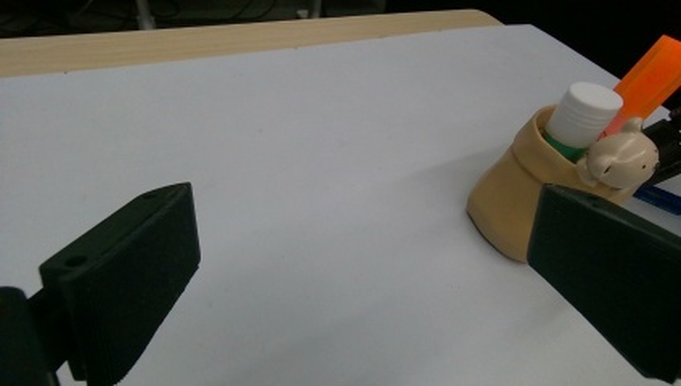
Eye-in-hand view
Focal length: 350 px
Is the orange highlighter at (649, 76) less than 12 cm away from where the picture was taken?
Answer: No
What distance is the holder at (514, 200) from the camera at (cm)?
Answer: 21 cm
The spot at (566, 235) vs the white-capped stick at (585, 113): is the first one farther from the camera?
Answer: No
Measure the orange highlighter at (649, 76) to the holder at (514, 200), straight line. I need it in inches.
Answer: 4 in
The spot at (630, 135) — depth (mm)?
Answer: 163 mm
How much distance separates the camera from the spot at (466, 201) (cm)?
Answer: 26 cm
